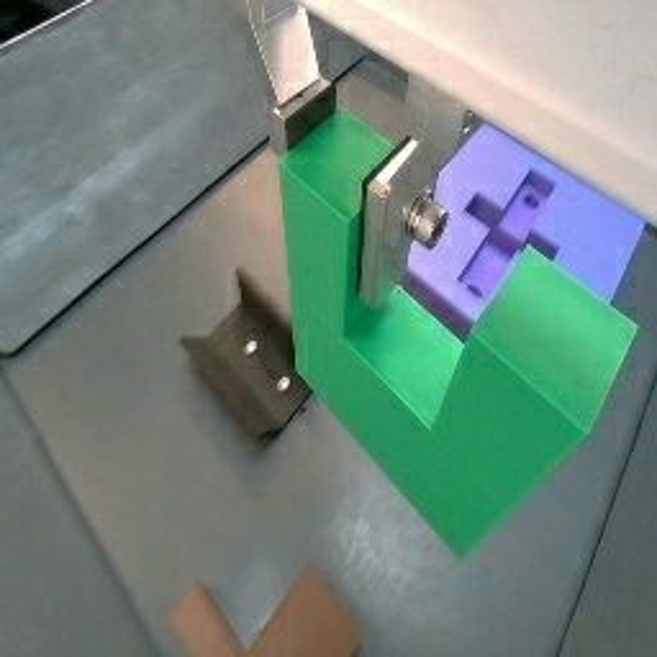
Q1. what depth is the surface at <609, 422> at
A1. 40.9 centimeters.

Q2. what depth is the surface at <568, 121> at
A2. 6.0 centimeters.

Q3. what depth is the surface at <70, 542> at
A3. 35.4 centimeters.

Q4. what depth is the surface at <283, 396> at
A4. 41.6 centimeters.

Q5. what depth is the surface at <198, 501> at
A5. 37.7 centimeters.

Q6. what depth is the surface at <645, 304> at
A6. 47.2 centimeters.

